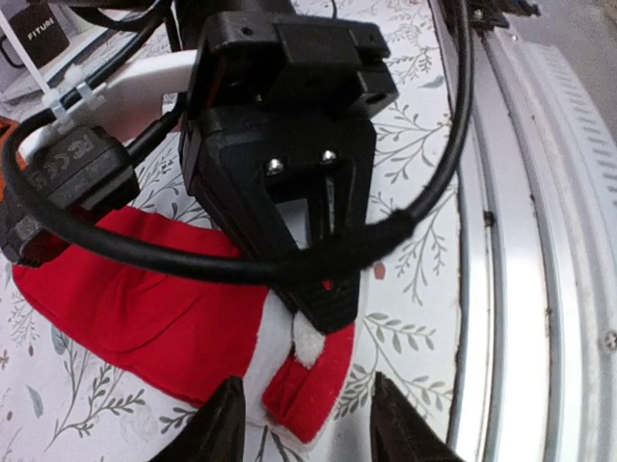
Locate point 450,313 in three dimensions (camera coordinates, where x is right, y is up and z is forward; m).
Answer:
(0.062, -0.037, 0.128)

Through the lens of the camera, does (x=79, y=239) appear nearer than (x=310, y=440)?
Yes

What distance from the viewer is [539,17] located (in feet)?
0.870

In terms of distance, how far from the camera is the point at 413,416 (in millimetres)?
68

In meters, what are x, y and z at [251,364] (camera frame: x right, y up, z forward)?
(-0.021, -0.052, 0.116)

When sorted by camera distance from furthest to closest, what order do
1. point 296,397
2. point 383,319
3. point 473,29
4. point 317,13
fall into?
point 317,13, point 473,29, point 383,319, point 296,397

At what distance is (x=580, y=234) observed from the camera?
0.131 m

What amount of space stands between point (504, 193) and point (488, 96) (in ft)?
0.296

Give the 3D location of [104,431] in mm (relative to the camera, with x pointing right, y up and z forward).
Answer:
(-99, -102, 119)

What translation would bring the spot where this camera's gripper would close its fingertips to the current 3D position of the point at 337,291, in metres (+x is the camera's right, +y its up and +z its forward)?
(0.011, 0.028, 0.024)

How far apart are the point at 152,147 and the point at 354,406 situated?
12.4 cm

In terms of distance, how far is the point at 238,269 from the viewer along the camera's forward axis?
0.061 m

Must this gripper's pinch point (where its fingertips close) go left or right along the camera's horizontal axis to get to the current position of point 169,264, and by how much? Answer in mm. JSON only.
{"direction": "left", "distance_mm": 26}

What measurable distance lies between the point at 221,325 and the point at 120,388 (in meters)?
0.066

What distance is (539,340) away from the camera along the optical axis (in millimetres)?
112

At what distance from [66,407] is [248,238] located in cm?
14.8

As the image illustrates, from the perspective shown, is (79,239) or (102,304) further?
(102,304)

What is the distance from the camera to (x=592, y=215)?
0.134m

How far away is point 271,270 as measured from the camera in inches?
2.49

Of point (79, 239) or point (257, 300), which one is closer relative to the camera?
point (79, 239)

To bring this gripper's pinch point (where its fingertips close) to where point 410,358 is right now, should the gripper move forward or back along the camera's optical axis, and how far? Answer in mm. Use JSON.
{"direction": "forward", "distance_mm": 28}

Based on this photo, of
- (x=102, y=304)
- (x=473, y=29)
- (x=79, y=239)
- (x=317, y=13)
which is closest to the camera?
(x=79, y=239)

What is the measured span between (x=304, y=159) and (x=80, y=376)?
0.163 m

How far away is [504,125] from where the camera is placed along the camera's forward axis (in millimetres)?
180

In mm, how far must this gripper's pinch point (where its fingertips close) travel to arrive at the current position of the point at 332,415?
32

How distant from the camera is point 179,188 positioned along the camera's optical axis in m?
0.197

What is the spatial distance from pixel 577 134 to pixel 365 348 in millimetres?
201
